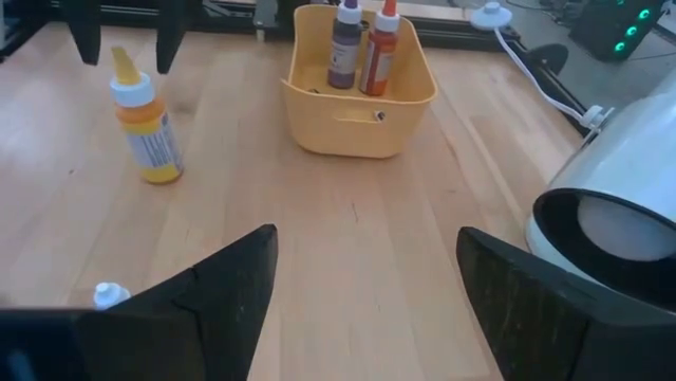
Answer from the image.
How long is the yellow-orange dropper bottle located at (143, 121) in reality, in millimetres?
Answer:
108 millimetres
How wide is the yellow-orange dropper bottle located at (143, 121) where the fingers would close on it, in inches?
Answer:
1.3 inches
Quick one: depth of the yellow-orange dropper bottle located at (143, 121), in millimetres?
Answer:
259 millimetres
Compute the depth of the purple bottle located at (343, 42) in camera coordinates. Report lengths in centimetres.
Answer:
37.6 centimetres
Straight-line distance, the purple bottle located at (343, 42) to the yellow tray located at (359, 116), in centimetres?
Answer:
12.3 centimetres
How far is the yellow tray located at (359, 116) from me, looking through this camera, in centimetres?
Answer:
30.2 centimetres
